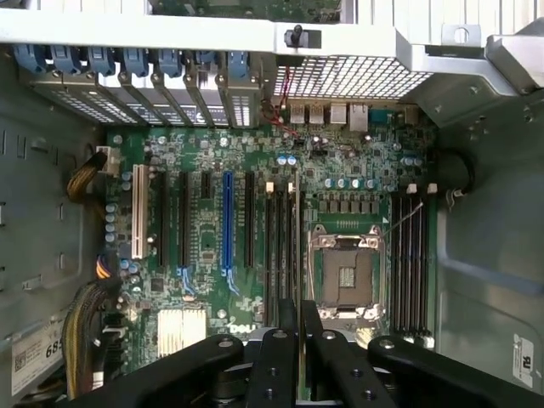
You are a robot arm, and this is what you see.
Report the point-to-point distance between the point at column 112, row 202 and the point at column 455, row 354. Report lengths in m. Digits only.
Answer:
0.347
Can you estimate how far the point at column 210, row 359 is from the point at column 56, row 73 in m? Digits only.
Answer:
0.207
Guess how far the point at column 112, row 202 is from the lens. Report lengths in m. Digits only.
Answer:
0.315
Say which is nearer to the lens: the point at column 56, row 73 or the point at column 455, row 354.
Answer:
point at column 56, row 73
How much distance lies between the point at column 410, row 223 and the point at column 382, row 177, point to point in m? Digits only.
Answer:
0.054
